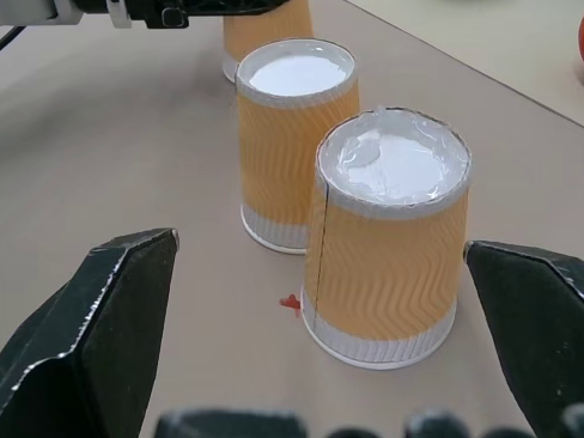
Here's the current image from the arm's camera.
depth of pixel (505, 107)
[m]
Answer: Around 0.334 m
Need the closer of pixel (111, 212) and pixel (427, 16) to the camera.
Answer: Pixel (111, 212)
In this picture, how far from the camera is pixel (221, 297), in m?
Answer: Around 0.233 m
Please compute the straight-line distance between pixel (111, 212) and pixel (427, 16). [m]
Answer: Around 0.347 m
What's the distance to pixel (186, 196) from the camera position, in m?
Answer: Around 0.286 m
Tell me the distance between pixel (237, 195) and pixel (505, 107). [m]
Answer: Around 0.201 m
